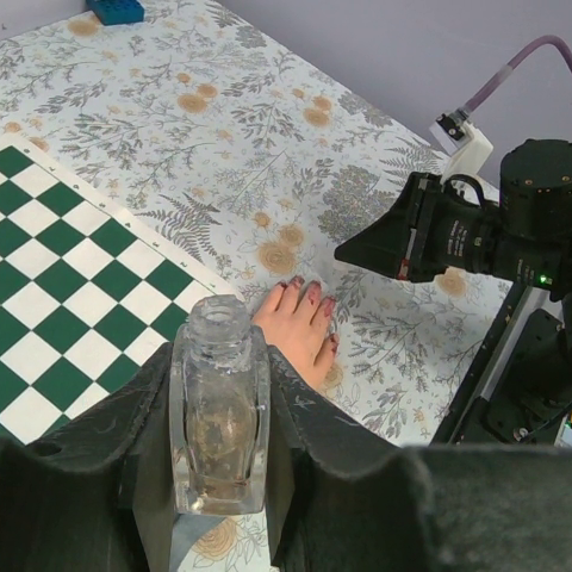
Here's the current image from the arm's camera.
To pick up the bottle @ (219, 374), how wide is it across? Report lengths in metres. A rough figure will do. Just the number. 0.02
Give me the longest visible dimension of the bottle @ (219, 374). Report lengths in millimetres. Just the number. 47
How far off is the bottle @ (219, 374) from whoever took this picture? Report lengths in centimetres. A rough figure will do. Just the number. 10
